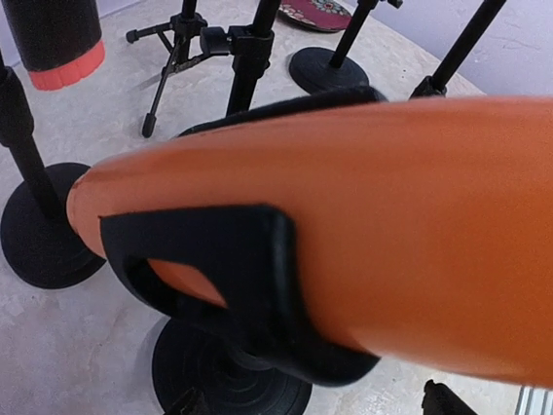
Operator: What sideways direction in this view does the microphone at 56,34 need to be moved for it to be in line with the gripper?
Robot: Right.
Operator: Right or left? Which way must the stand at 46,253 be moved for it to appear horizontally centred in the photo?
Robot: Right.
Operator: The stand at 46,253 stays put; to reach it, must the microphone at 56,34 move farther from the camera or closer to it?
Robot: Farther.
